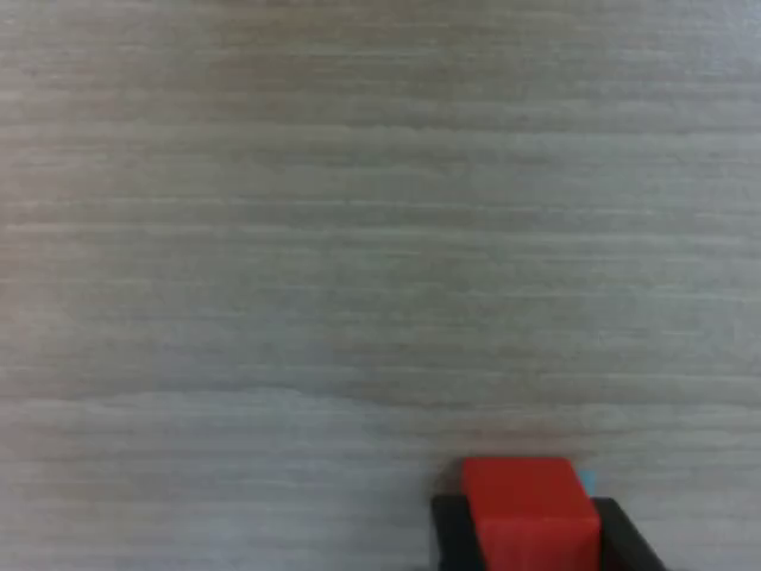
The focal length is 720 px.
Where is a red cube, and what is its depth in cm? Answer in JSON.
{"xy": [532, 510], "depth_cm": 14.5}
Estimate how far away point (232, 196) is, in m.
0.156
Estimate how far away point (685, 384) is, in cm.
16.3
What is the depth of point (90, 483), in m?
0.175
